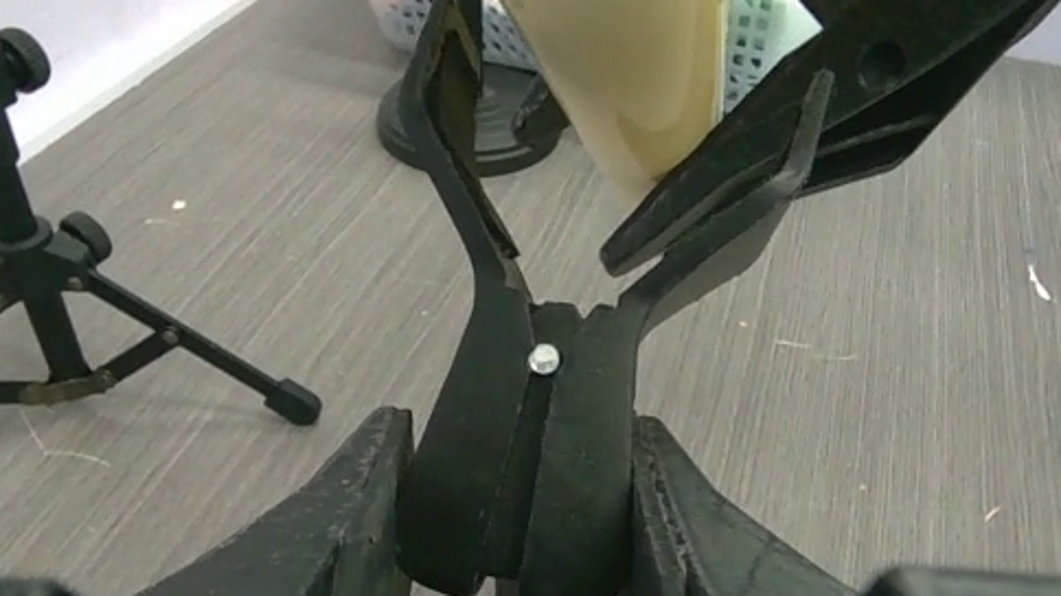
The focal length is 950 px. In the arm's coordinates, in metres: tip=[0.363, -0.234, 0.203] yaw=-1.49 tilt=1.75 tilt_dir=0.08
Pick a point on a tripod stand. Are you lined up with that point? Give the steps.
Tripod stand: pixel (36, 266)
Spot straight below the gripper: (507, 430)
Offset right in the image ≈ -0.174 m
Offset up in the image ≈ 0.172 m
Image right, in the arm's axes = (cos(yaw), sin(yaw)) = (cos(-1.49), sin(-1.49)) = (0.081, -0.997)
Image up, in the arm's axes = (-sin(yaw), cos(yaw)) = (0.997, 0.081)
Move = offset right * image right + offset up * image up = -0.174 * (0.081, -0.997) + 0.172 * (0.997, 0.081) = (0.157, 0.187) m
Target = tip + move = (0.363, -0.234) + (0.157, 0.187) = (0.520, -0.047) m
Distance to move = sqrt(0.157^2 + 0.187^2) = 0.244 m
Lined up (within 0.02 m)? 0.244 >= 0.02, so no
